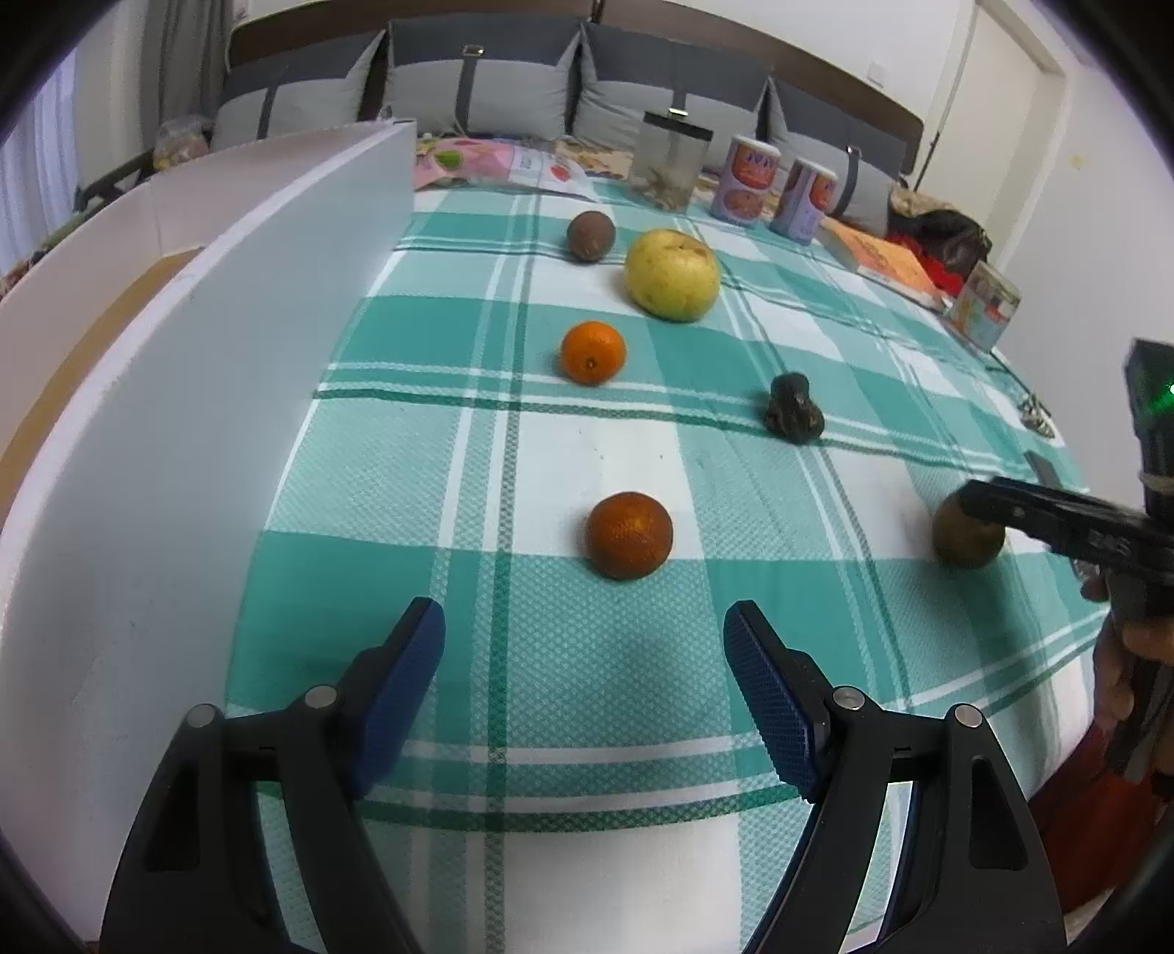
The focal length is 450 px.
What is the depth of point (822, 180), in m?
0.428
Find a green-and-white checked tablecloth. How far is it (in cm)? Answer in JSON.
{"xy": [660, 660], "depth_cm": 14.9}
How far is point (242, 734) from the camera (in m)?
0.057
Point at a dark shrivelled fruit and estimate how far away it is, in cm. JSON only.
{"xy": [792, 407], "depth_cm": 21.7}
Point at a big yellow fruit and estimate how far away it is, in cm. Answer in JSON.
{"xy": [671, 273], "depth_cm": 25.8}
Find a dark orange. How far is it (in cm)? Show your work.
Pixel: (629, 534)
Edge pixels: (583, 539), (674, 532)
Span in pixels = sqrt((674 - 583)^2 + (539 - 532)^2) = 91 px
Physical span ≈ 3.2 cm
Depth = focal length * physical span / span in pixels = 450 * 3.2 / 91 = 15.8 cm
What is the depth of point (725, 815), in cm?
11.6
